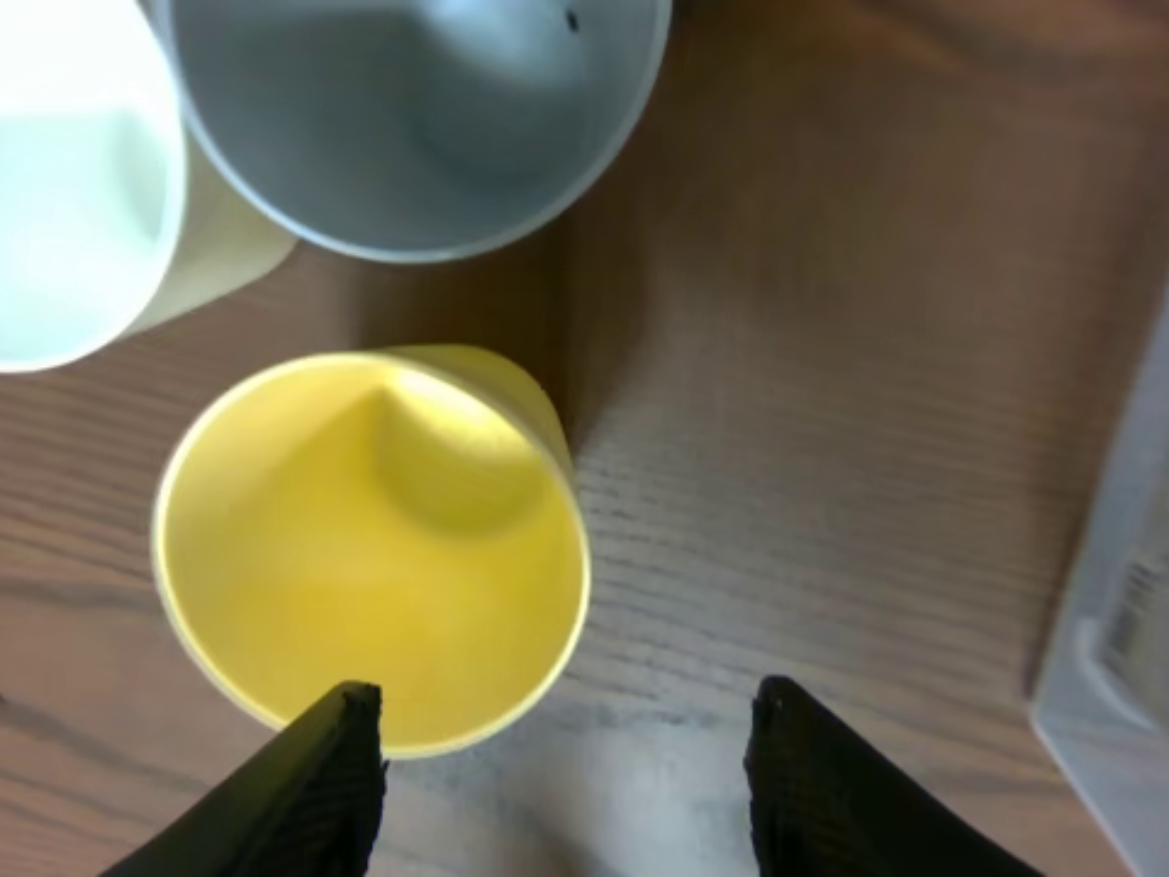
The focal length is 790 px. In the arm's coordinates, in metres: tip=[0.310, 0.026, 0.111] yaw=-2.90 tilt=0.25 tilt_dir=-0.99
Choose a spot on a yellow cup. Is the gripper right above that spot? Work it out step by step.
Yellow cup: pixel (371, 544)
Going straight down, the gripper lands at: (582, 462)
Error right in the picture ≈ -0.051 m
Error up in the picture ≈ -0.016 m
Picture right, in the arm's axes = (cos(yaw), sin(yaw)) = (cos(-2.90), sin(-2.90)) = (-0.971, -0.239)
Picture up, in the arm's axes = (-sin(yaw), cos(yaw)) = (0.239, -0.971)
Move = error right × picture right + error up × picture up = -0.051 × (-0.971, -0.239) + (-0.016) × (0.239, -0.971) = (0.046, 0.028) m
Target = tip + move = (0.310, 0.026) + (0.046, 0.028) = (0.356, 0.054) m
Length of the move = √(0.046² + 0.028²) = 0.054 m
Lined up (within 0.02 m)? 0.054 ≥ 0.02, so no
